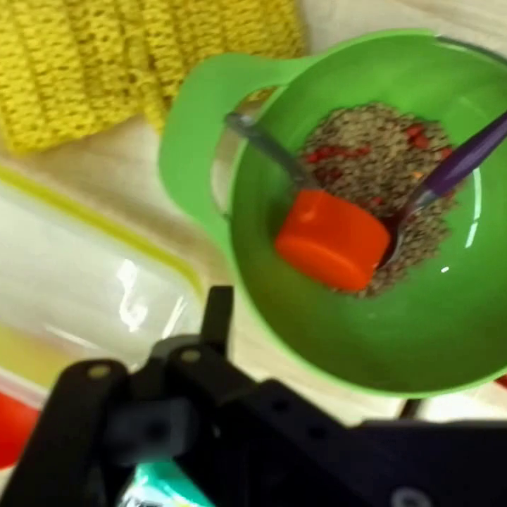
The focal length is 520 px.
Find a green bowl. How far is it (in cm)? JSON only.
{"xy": [415, 342], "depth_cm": 32.0}
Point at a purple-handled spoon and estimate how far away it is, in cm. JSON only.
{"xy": [469, 155], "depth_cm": 27.0}
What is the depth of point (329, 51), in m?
0.24
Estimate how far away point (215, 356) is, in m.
0.12
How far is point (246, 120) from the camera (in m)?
0.25
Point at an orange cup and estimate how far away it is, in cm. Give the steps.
Position in the image: (331, 241)
Endpoints: (286, 218), (378, 263)
Span in the image = √((378 − 286)² + (263 − 218)²) = 102 px
Physical span ≈ 5.7 cm
Depth = focal length × physical span / span in the image = 520 × 5.7 / 102 = 29.1 cm
